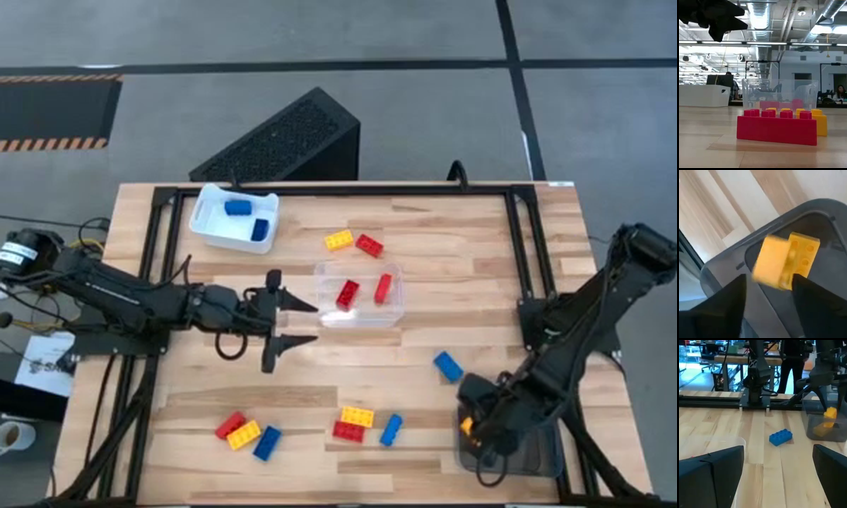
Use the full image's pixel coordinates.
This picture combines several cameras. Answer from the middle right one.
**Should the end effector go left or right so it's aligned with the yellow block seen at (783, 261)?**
Right.

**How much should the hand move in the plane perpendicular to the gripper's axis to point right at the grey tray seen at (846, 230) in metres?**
Right 0.090 m, up 0.022 m.

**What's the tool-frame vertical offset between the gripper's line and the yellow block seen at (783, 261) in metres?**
Up 0.006 m.

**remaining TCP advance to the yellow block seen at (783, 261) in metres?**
0.021 m.

